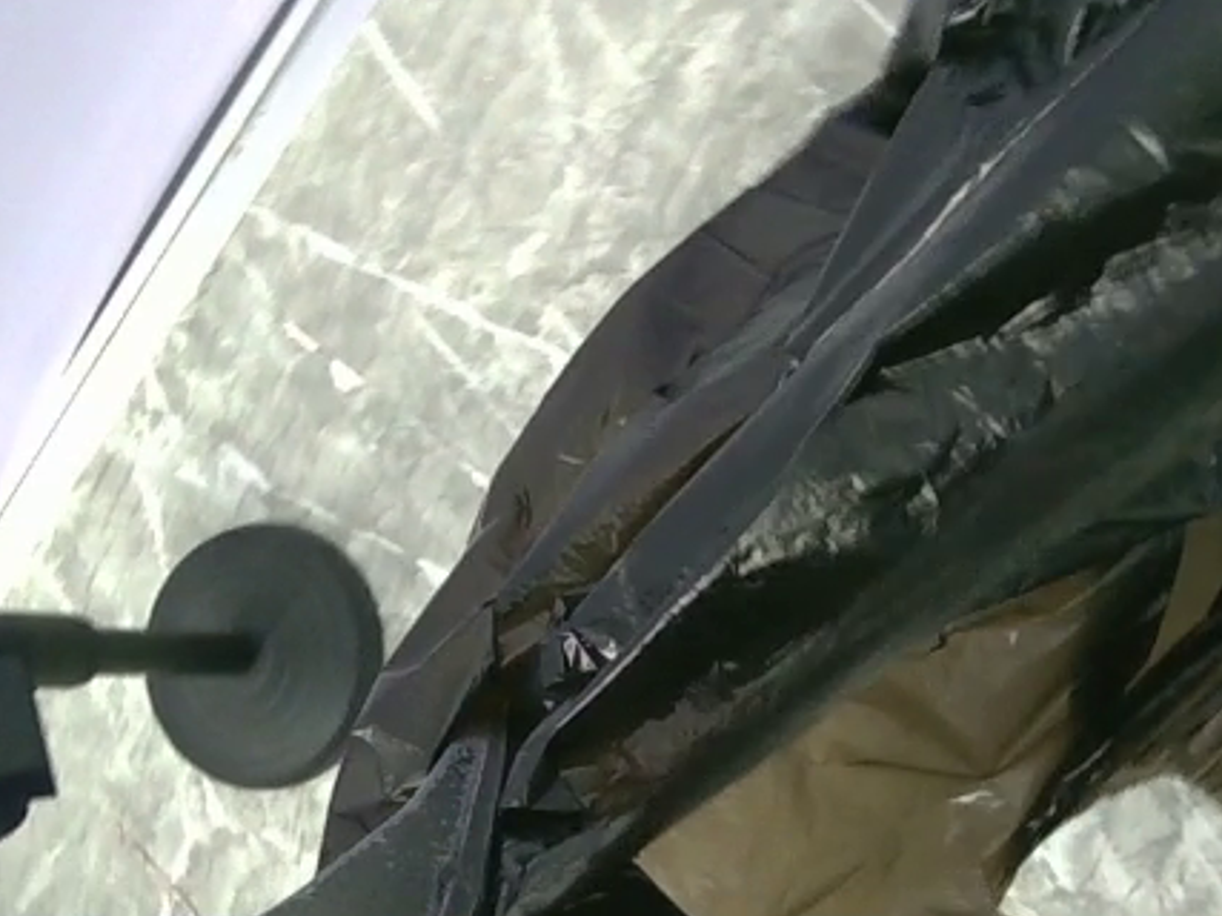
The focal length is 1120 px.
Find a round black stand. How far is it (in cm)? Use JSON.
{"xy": [267, 725], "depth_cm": 45.5}
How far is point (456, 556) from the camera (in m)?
0.448
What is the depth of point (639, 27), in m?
0.433
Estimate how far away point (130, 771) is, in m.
0.494
